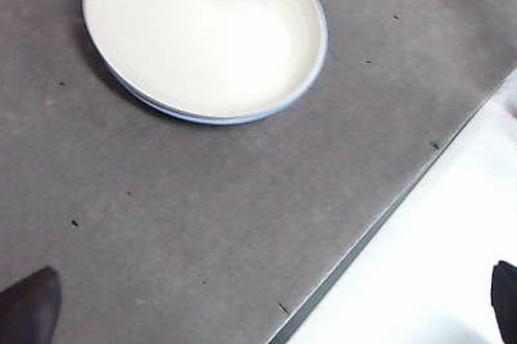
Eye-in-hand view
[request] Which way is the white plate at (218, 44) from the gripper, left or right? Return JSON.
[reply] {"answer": "left"}
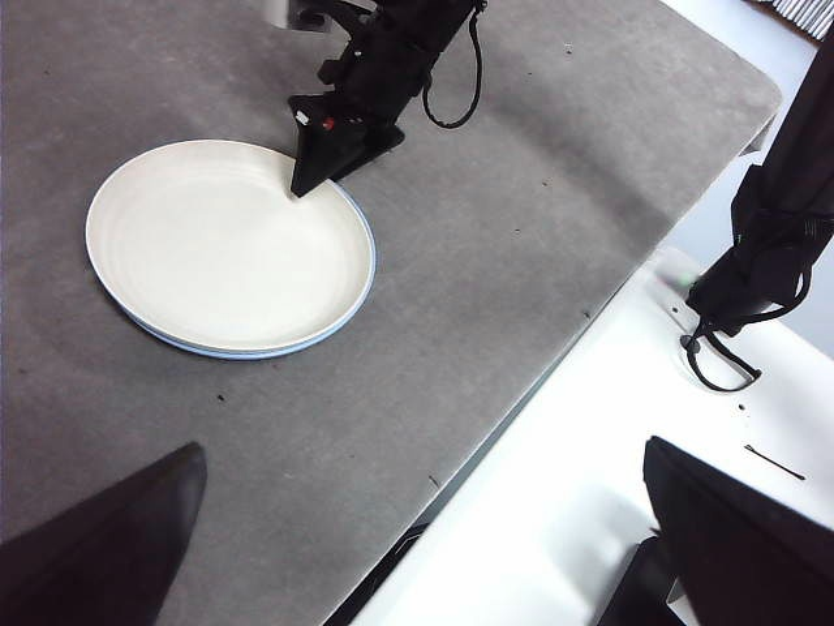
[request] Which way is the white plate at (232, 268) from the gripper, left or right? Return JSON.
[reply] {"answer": "left"}
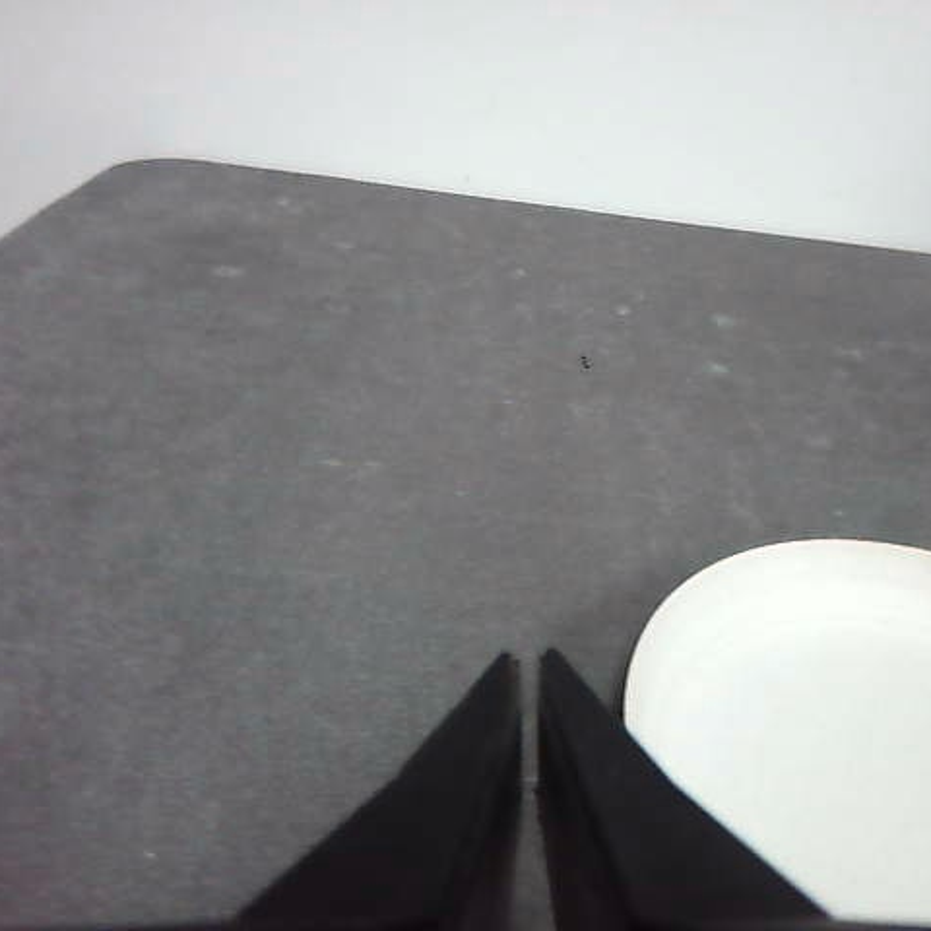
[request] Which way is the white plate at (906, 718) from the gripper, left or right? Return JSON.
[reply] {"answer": "right"}
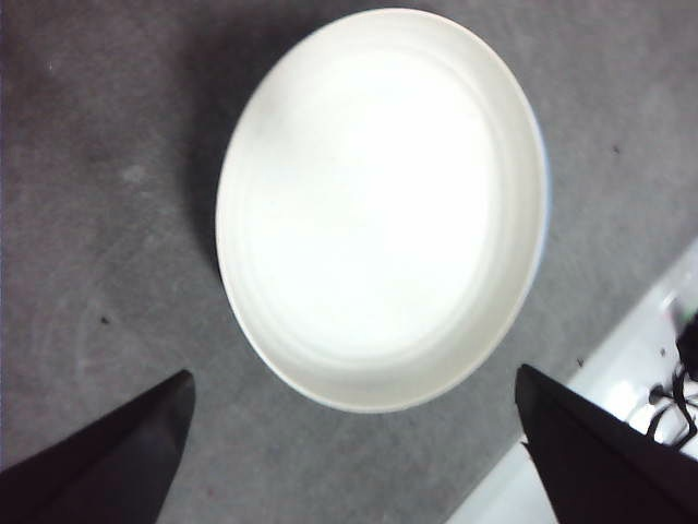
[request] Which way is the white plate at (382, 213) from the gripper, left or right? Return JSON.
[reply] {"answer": "right"}
